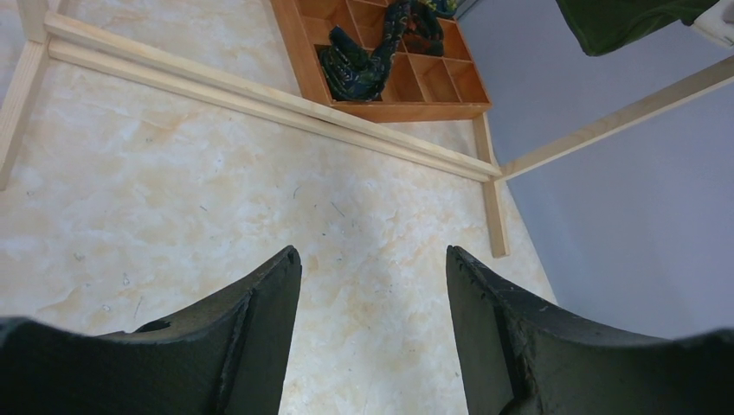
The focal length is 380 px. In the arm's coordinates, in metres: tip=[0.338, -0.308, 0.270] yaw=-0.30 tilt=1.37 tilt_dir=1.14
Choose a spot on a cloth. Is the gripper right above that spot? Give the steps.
Cloth: pixel (608, 22)
Where the gripper would land: (224, 333)
Offset right in the picture ≈ 0.252 m
Offset up in the picture ≈ 0.280 m
Picture right, in the arm's axes = (cos(yaw), sin(yaw)) = (cos(-0.30), sin(-0.30)) = (0.955, -0.296)
Picture up, in the arm's axes = (-sin(yaw), cos(yaw)) = (0.296, 0.955)
Move = offset right × picture right + offset up × picture up = 0.252 × (0.955, -0.296) + 0.280 × (0.296, 0.955) = (0.324, 0.193) m
Goal = tip + move = (0.338, -0.308) + (0.324, 0.193) = (0.662, -0.115) m
Distance to move = √(0.324² + 0.193²) = 0.377 m
Lined up (within 0.02 m)? 0.377 ≥ 0.02, so no
